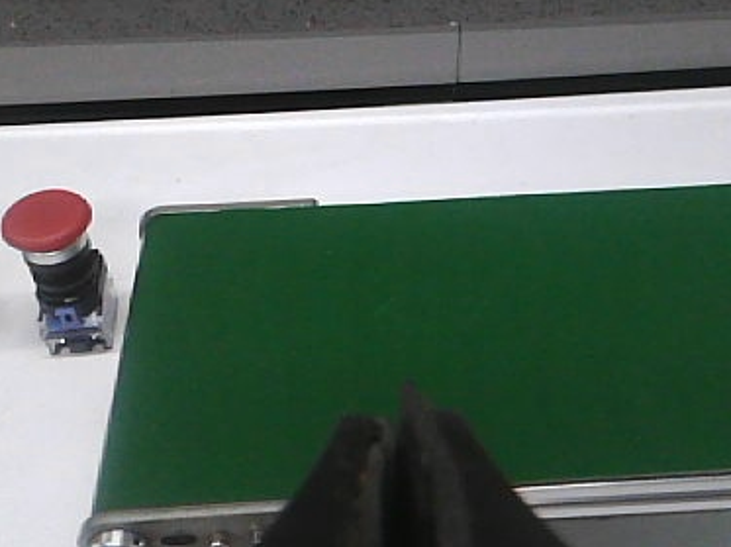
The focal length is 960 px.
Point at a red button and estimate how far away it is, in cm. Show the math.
Location: (44, 220)
Endpoints: (2, 221), (91, 221)
Apparent span = 91 - 2 = 89 px
Actual span ≈ 3.8 cm
Distance = focal length × actual span / apparent span = 960 × 3.8 / 89 = 41.0 cm
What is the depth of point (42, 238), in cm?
41.6
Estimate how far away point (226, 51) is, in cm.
57.4
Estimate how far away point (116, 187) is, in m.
0.55
